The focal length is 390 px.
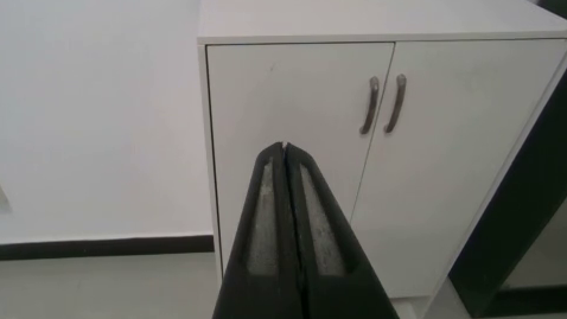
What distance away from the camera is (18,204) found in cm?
100.5

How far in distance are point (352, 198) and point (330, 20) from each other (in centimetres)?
32.7

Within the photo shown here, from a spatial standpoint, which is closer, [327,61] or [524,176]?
[327,61]

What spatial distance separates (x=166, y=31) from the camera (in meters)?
0.780

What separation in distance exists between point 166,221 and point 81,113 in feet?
1.323

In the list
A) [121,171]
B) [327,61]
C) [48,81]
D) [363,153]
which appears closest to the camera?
[327,61]

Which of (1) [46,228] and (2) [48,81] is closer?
(2) [48,81]

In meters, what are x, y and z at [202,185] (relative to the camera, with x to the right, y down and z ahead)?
(-0.223, 0.072, 1.050)

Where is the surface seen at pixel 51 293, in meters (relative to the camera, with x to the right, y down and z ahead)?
(-0.670, 0.387, 1.059)

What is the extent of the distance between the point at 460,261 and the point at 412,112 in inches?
27.60

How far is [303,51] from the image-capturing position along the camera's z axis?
1.751ft

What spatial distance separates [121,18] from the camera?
29.68 inches

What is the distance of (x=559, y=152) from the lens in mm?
818

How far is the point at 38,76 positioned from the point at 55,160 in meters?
0.231

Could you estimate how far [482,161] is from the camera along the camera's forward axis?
726 millimetres

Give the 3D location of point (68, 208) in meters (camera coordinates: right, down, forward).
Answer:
(-0.599, 0.135, 1.034)

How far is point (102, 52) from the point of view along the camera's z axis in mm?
788

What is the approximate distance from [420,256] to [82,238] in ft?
3.077

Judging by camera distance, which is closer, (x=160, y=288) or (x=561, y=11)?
(x=561, y=11)

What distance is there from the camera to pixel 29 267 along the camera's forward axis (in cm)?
110.6

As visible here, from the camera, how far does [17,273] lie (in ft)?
3.579

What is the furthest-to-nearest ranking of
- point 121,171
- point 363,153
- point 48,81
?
1. point 121,171
2. point 48,81
3. point 363,153

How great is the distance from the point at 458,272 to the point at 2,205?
129.8 cm
